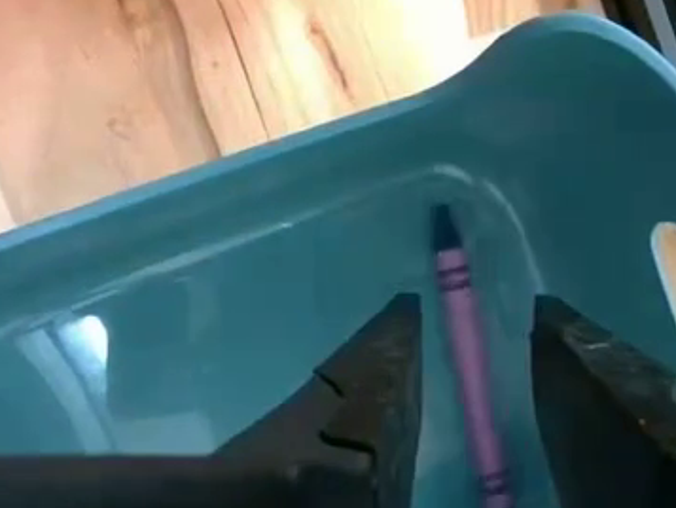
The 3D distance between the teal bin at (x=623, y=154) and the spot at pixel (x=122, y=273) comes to 12.6 centimeters.
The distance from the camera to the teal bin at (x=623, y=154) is 12.6 centimeters.
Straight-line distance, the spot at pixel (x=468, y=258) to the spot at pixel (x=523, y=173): 3.2 centimeters.
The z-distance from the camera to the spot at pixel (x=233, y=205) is 16.0 centimeters.
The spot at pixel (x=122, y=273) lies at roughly 16.7 centimeters from the camera.
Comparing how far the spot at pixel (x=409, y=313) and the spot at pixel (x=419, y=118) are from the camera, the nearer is the spot at pixel (x=409, y=313).
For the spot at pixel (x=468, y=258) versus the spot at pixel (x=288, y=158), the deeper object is the spot at pixel (x=468, y=258).
